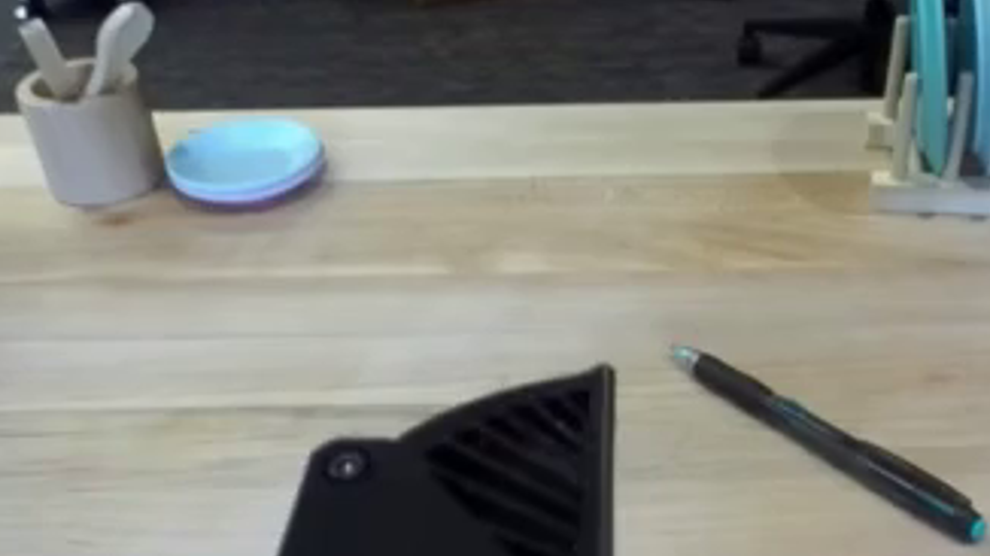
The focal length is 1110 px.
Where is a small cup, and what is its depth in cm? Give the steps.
Pixel: (95, 141)
Opposite edges: (37, 151), (149, 113)
Size in the image = √((149 - 37)² + (151 - 113)²) = 118 px
Physical size ≈ 5.8 cm
Depth = focal length · physical size / size in the image = 1110 · 5.8 / 118 = 54.6 cm
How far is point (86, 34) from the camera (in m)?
3.12
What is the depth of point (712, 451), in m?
0.42
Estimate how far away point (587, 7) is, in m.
3.15
